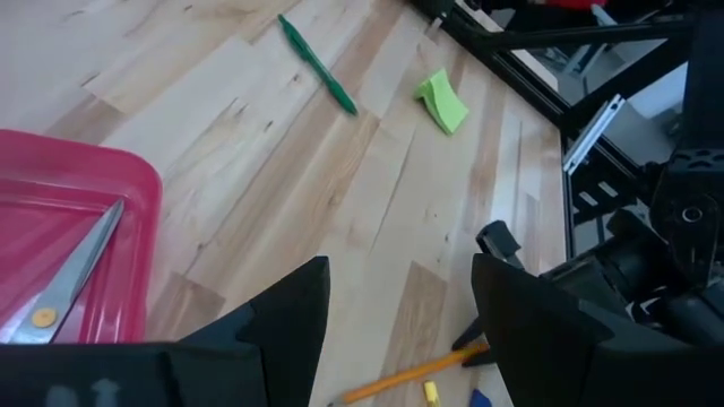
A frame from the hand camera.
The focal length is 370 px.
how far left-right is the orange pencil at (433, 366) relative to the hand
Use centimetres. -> From here, 4.8 cm right.
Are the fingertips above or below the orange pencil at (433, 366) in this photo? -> In the photo, the fingertips are above the orange pencil at (433, 366).
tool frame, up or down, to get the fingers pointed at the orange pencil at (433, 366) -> The gripper should go down.
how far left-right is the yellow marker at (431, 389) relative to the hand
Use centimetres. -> From here, 4.4 cm right.
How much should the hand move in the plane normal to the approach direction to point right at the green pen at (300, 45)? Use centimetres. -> It's 8.4 cm left and 8.6 cm up.
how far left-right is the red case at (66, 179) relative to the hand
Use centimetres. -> From here, 19.9 cm left.
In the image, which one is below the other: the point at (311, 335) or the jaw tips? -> In the image, the point at (311, 335) is below the jaw tips.
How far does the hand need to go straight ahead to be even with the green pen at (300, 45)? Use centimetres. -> Close to 34.7 cm.
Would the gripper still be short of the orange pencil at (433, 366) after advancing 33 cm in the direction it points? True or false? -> false
